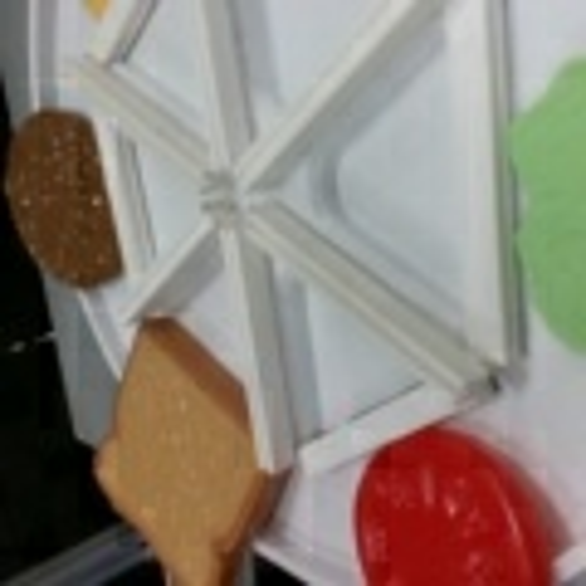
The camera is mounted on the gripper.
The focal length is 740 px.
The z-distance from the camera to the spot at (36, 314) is 25 inches.
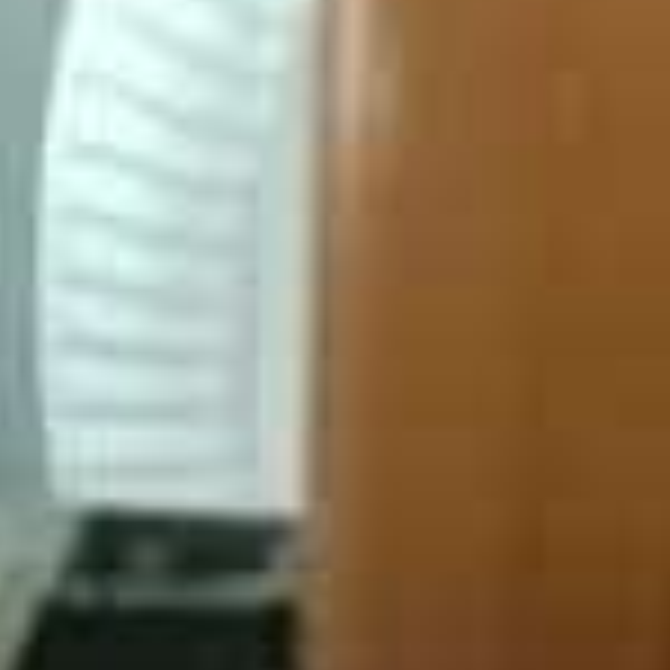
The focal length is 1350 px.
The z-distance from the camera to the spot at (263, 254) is 7 inches.
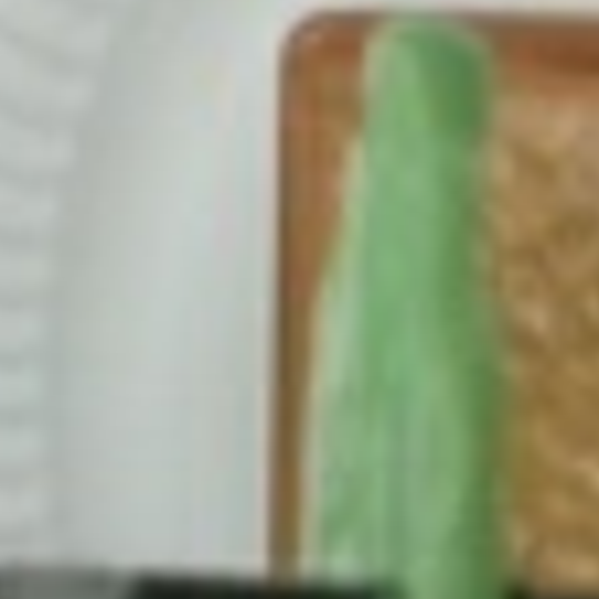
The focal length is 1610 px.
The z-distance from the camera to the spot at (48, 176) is 8 inches.
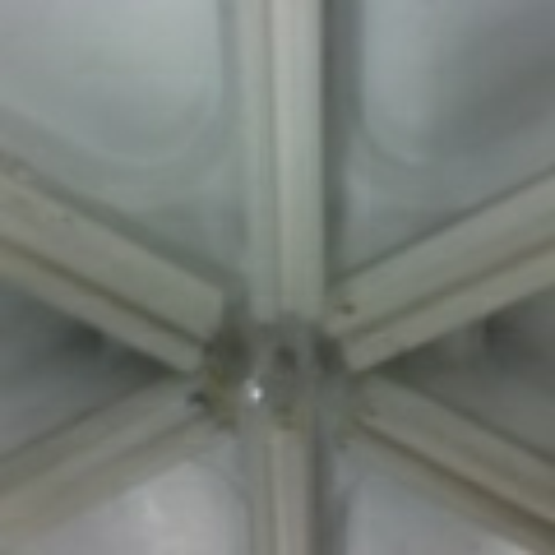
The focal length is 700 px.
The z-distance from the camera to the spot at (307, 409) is 4 inches.
